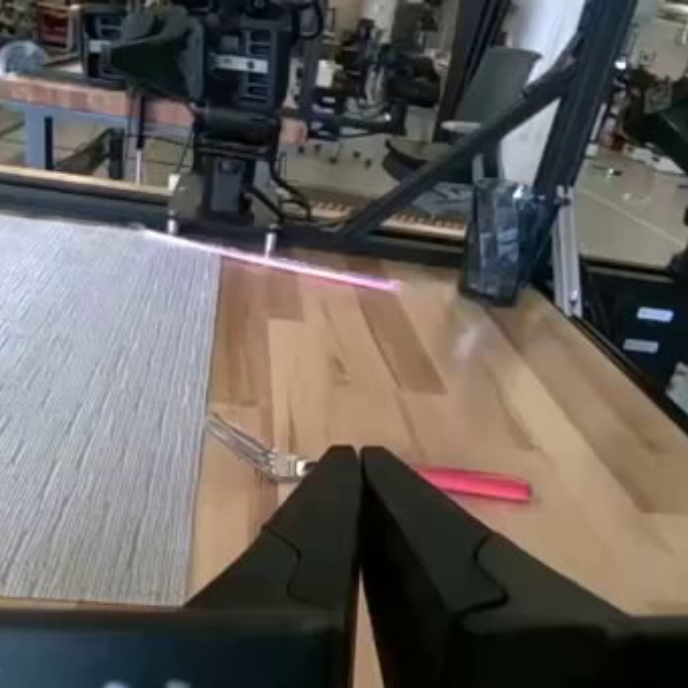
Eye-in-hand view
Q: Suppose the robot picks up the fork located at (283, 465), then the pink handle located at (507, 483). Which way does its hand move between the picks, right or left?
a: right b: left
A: a
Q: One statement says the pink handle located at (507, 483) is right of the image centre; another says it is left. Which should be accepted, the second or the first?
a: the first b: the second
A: a
